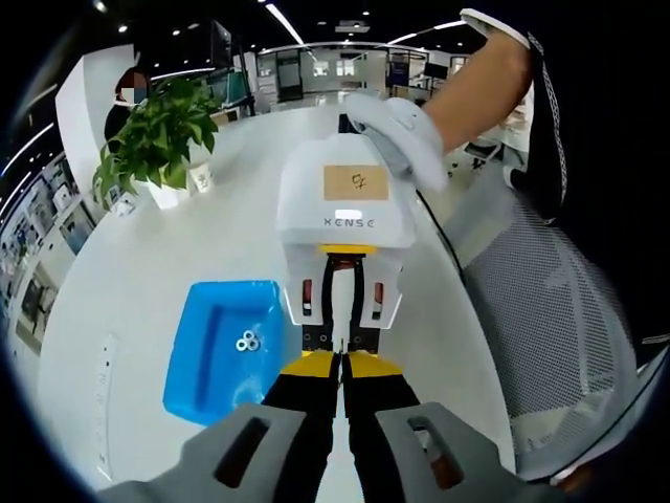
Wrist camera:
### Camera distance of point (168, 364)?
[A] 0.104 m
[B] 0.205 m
[B]

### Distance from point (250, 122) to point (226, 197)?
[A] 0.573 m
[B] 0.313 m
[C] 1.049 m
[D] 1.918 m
[C]

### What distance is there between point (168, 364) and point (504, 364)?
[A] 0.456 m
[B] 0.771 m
[A]

